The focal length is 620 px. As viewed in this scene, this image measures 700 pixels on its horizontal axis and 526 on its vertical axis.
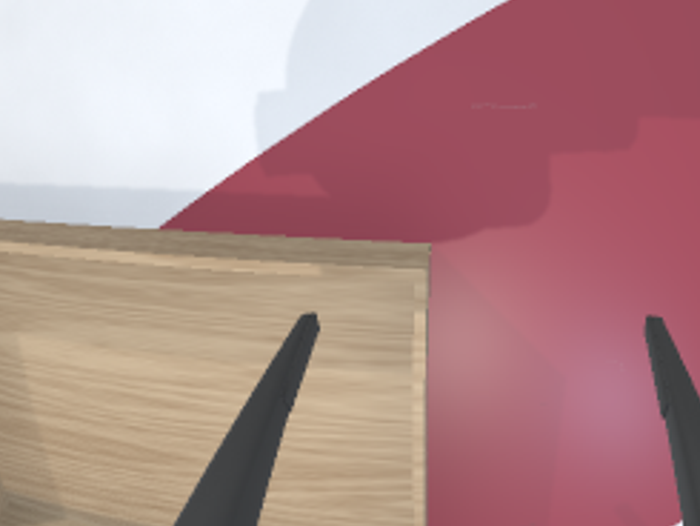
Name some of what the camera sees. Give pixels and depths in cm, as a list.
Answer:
- tray (155, 387): 22.9 cm

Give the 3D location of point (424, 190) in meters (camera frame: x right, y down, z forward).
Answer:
(0.024, -0.023, 0.195)

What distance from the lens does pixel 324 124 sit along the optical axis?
0.194m

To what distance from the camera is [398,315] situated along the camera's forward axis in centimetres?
20.5

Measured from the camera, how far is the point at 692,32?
0.542 ft

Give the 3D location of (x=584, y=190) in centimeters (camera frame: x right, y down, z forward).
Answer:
(7.5, -2.3, 18.6)

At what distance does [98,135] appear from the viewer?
0.685 feet

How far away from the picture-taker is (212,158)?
0.204 metres

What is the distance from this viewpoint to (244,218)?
8.16 inches

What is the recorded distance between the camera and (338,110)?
0.192 metres

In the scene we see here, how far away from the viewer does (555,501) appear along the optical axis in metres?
0.221
